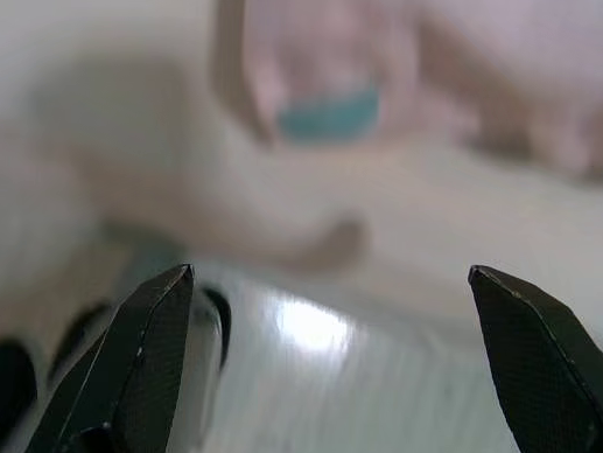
What's the camera depth reading for the spot at pixel column 509, row 364?
A. 0.154 m
B. 0.054 m
C. 0.091 m
C

Which sits further from the lens, the spot at pixel column 7, row 262 or the spot at pixel column 559, row 385?
A. the spot at pixel column 559, row 385
B. the spot at pixel column 7, row 262
B

i need the depth for the spot at pixel column 229, row 377
A. 0.576 m
B. 0.849 m
A

